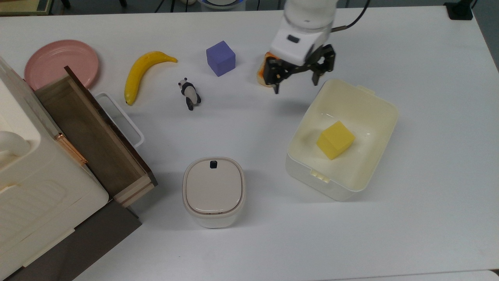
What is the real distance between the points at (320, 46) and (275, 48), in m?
0.100
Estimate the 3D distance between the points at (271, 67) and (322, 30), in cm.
13.5
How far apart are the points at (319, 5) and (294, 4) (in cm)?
4.2
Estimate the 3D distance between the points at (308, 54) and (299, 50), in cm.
2.5
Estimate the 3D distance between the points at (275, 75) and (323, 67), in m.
0.105
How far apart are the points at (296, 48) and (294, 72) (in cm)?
14.5
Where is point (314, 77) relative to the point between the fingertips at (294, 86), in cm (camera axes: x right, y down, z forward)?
4.3, -1.7, -1.2
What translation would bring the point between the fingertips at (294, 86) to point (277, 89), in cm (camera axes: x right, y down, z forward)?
-4.2, 1.1, -2.6
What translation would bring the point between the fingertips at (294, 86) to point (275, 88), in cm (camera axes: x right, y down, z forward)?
-4.6, 0.8, -2.4
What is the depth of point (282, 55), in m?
0.590
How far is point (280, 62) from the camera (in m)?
0.695
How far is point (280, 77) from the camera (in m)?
0.726
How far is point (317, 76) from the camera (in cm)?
75.8
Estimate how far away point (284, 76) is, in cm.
71.8
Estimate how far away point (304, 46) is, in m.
0.579
